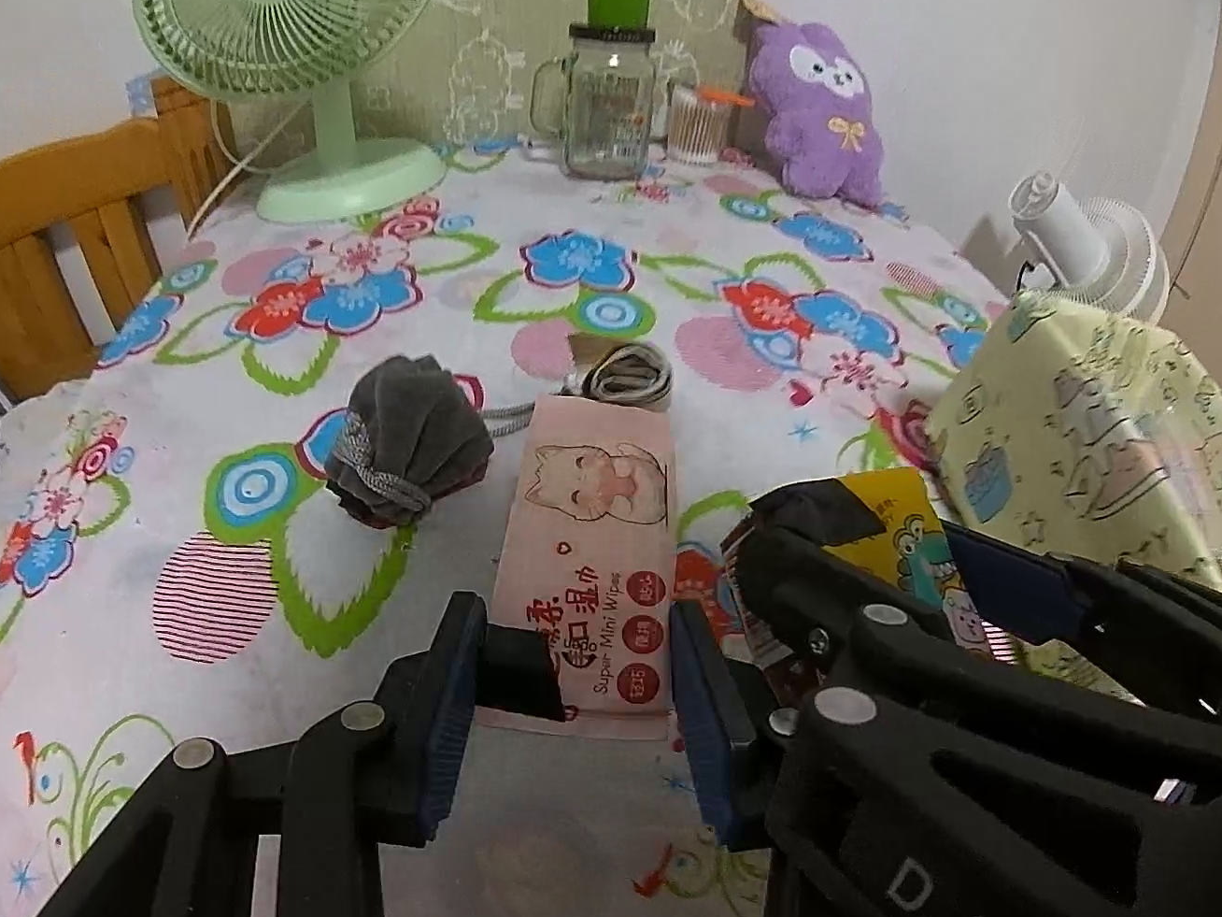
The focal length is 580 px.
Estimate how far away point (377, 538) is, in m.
0.205
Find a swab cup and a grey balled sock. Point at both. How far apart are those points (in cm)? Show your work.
Swab cup: at (696, 121), depth ≈ 48.0 cm
Grey balled sock: at (405, 452), depth ≈ 18.8 cm
Difference across the image ≈ 37.2 cm
Depth difference = 48.0 - 18.8 = 29.2 cm
Total distance = sqrt(difference across the image^2 + depth difference^2) = sqrt(37.2^2 + 29.2^2) = 47.3 cm
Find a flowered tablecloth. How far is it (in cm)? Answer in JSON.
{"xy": [210, 518], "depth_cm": 20.5}
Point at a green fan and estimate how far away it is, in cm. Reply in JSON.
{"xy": [294, 4], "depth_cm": 23.9}
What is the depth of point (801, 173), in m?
0.463
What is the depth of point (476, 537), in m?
0.208
